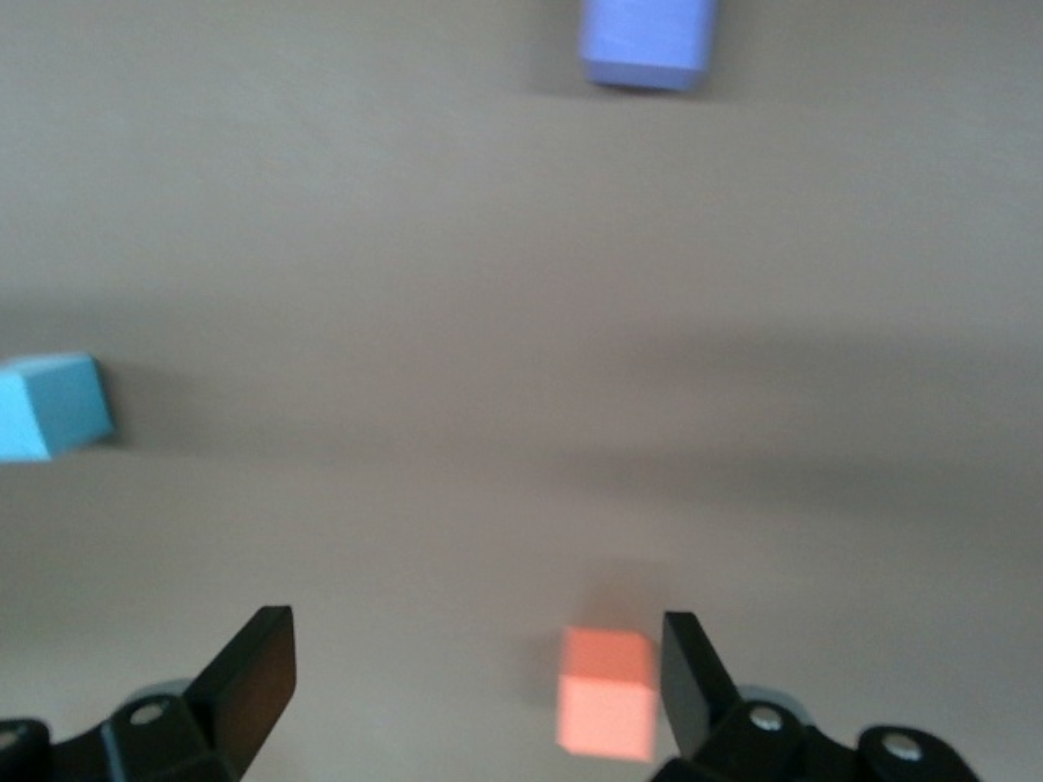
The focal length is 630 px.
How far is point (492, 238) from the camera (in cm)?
41.1
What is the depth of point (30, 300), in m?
0.46
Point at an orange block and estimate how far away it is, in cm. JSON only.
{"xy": [607, 693], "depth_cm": 43.8}
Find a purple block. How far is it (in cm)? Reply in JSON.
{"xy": [647, 43], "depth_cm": 32.2}
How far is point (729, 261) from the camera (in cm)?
40.1
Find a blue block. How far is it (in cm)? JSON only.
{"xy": [52, 406], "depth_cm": 43.3}
